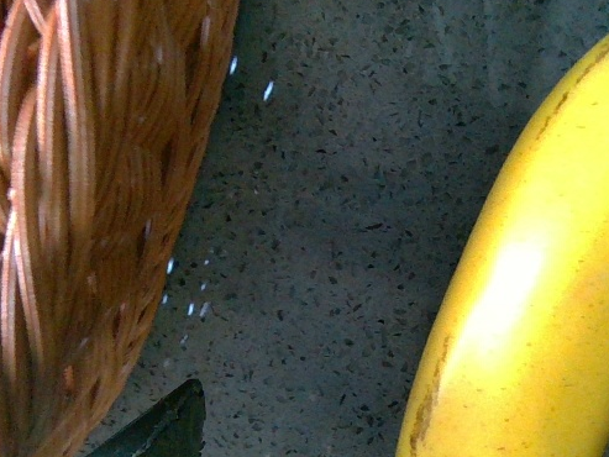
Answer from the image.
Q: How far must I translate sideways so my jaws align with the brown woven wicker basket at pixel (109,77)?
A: left by 4.1 cm
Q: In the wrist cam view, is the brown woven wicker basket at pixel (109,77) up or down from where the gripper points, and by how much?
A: up by 6.2 cm
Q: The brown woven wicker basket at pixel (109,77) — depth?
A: 6.3 cm
